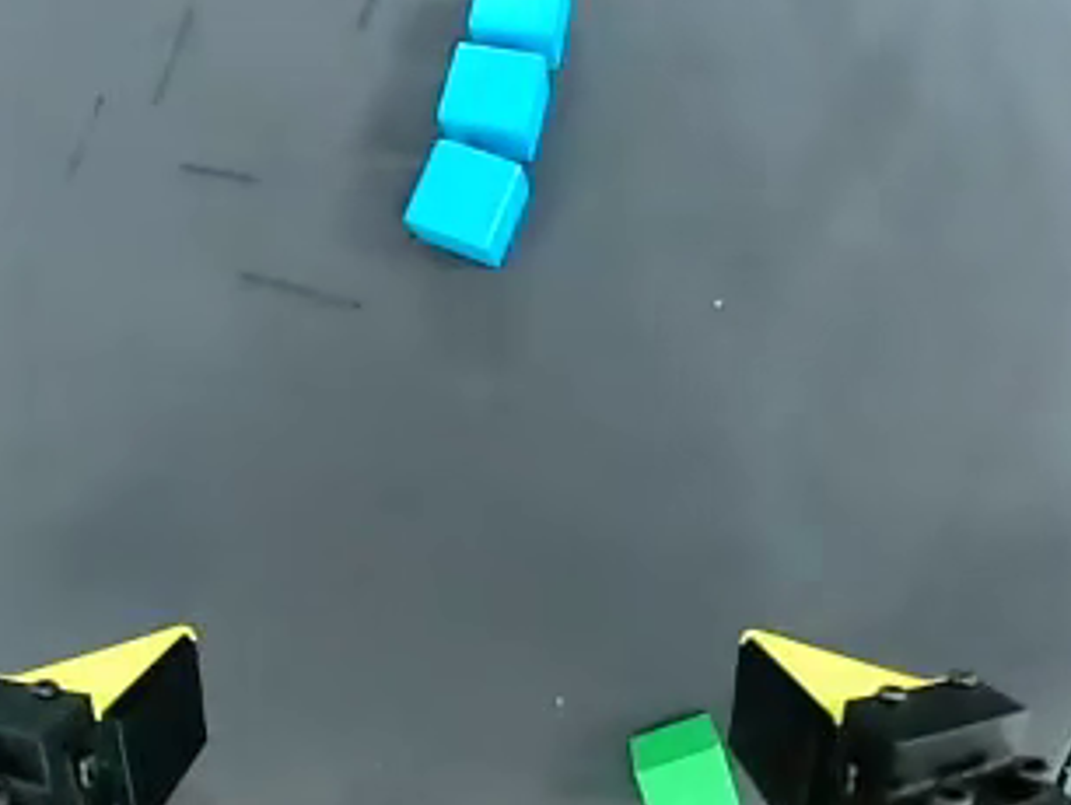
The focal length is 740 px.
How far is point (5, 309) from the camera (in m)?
0.289
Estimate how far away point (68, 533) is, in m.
0.278
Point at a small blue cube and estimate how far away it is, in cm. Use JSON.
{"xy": [467, 208], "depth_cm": 23.1}
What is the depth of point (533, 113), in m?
0.234
